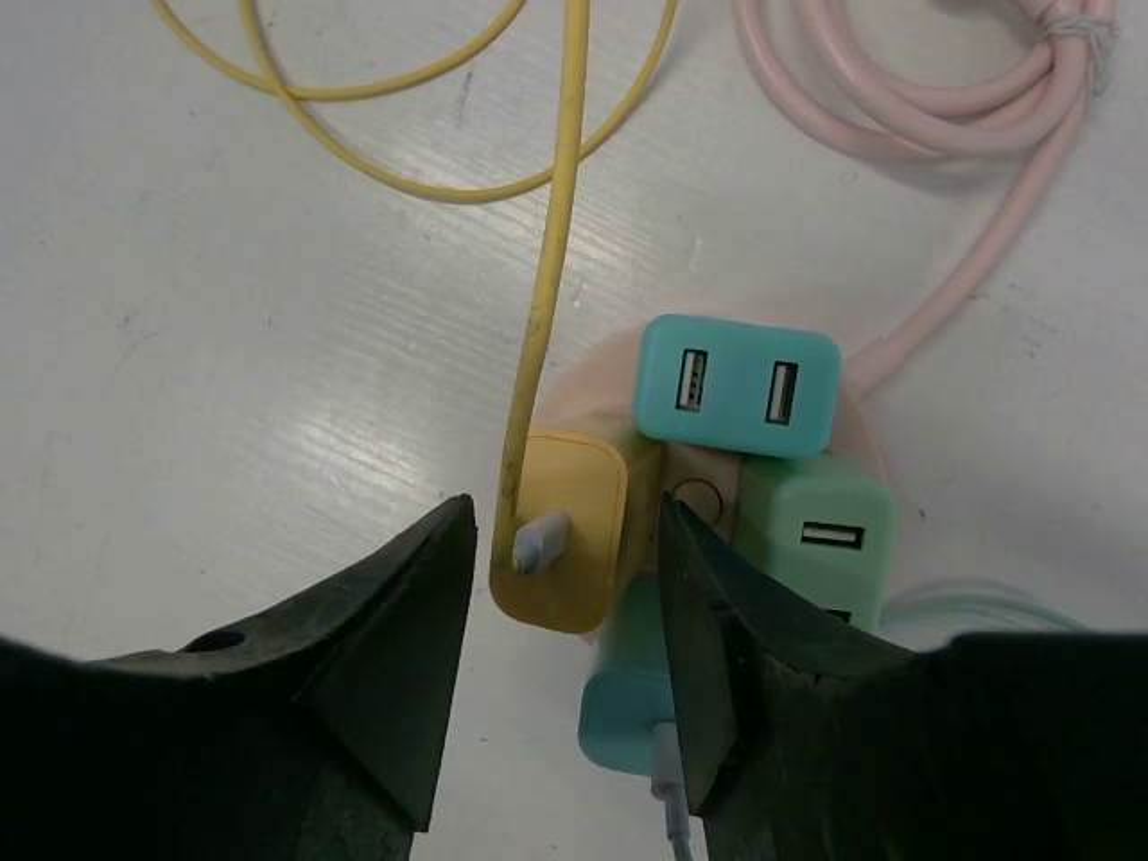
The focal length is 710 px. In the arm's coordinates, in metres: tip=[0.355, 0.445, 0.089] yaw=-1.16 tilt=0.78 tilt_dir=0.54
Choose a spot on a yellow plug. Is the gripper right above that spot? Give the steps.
Yellow plug: at (592, 470)
Spot straight below the gripper: (562, 514)
Gap right in the image ~ 0.007 m
Gap up in the image ~ 0.010 m
Image right, in the arm's axes = (cos(yaw), sin(yaw)) = (cos(-1.16), sin(-1.16)) = (0.399, -0.917)
Image up, in the arm's axes = (-sin(yaw), cos(yaw)) = (0.917, 0.399)
Move = gap right * image right + gap up * image up = 0.007 * (0.399, -0.917) + 0.010 * (0.917, 0.399) = (0.012, -0.002) m
Target = tip + move = (0.355, 0.445) + (0.012, -0.002) = (0.367, 0.443) m
Length of the move = sqrt(0.012**2 + (-0.002)**2) = 0.012 m
Lined up (within 0.02 m)? 0.012 < 0.02, so yes
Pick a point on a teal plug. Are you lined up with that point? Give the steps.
Teal plug: at (815, 528)
Spot straight below the gripper: (562, 514)
Gap right in the image ~ 0.052 m
Gap up in the image ~ -0.002 m
Image right, in the arm's axes = (cos(yaw), sin(yaw)) = (cos(-1.16), sin(-1.16)) = (0.399, -0.917)
Image up, in the arm's axes = (-sin(yaw), cos(yaw)) = (0.917, 0.399)
Move = gap right * image right + gap up * image up = 0.052 * (0.399, -0.917) + (-0.002) * (0.917, 0.399) = (0.019, -0.048) m
Target = tip + move = (0.355, 0.445) + (0.019, -0.048) = (0.374, 0.397) m
Length of the move = sqrt(0.019**2 + (-0.048)**2) = 0.052 m
Lined up (within 0.02 m)? 0.052 >= 0.02, so no
